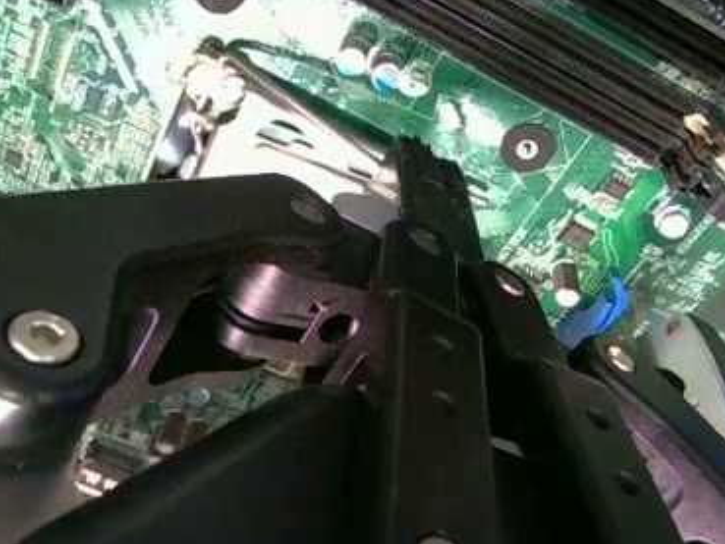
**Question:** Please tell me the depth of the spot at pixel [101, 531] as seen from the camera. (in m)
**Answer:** 0.061m

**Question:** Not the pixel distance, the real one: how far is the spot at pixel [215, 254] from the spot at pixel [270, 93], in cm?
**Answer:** 8.2cm

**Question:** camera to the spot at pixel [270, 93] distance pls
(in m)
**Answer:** 0.169m

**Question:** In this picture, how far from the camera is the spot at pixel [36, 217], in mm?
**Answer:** 84mm

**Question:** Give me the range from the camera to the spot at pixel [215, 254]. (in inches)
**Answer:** 3.8in

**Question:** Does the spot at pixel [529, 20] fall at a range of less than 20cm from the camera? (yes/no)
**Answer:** yes

